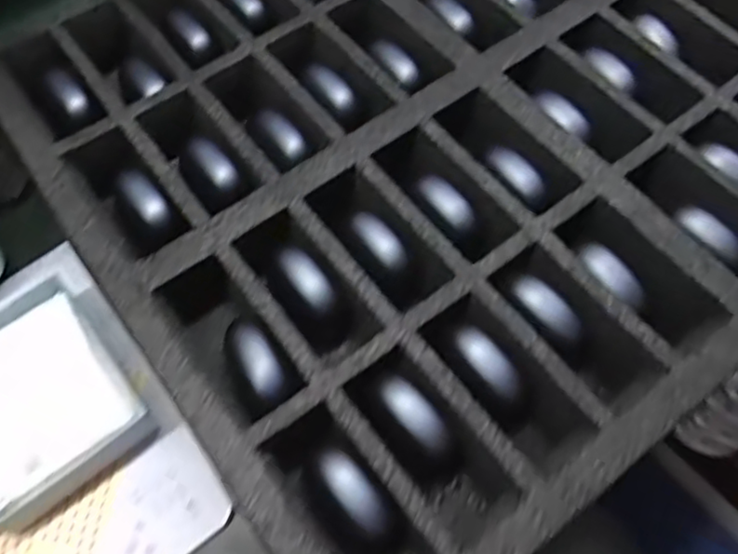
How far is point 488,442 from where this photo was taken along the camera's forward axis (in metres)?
0.342

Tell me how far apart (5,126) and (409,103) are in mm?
253

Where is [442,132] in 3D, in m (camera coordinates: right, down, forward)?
(0.043, -0.090, 0.412)

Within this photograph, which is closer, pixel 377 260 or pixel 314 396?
pixel 314 396

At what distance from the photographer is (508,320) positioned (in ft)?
1.218

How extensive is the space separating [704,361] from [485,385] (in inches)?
4.29

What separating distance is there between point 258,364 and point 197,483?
0.089 metres

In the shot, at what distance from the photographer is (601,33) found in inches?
18.52

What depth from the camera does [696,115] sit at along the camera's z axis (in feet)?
1.425

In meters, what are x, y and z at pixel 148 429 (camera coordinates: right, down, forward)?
(-0.136, 0.092, 0.403)

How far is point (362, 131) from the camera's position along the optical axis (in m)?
0.407

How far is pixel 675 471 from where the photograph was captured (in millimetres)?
1095

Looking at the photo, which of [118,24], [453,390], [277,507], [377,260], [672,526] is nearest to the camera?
[277,507]

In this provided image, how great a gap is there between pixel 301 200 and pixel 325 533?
0.181 meters

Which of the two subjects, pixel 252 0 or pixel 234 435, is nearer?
pixel 234 435

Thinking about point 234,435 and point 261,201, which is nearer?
point 234,435

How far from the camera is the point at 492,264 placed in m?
0.380

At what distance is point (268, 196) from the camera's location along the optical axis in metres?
0.384

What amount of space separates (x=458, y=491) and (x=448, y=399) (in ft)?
0.232

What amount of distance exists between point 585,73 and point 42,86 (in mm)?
361

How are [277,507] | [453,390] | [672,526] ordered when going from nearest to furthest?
[277,507]
[453,390]
[672,526]

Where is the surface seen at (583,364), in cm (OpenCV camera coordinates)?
(12.4, 5.0, 42.2)

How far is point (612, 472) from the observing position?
34.1 centimetres
